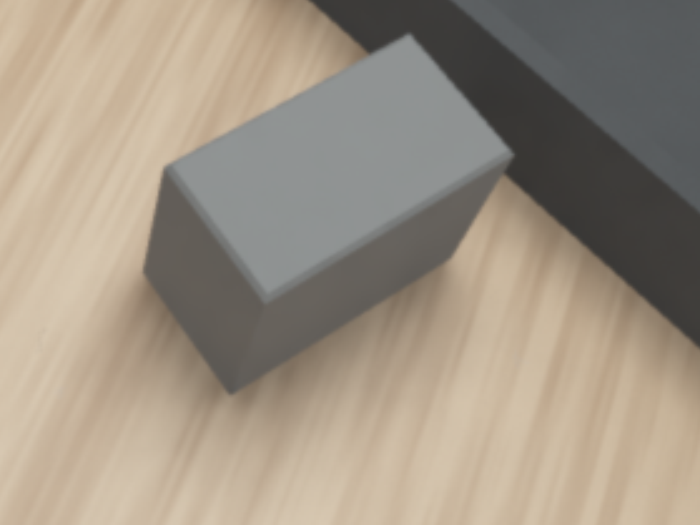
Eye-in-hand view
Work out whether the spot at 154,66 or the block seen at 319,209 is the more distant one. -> The spot at 154,66.
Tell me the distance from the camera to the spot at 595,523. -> 25.5 centimetres.
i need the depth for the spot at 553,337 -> 26.9 centimetres.
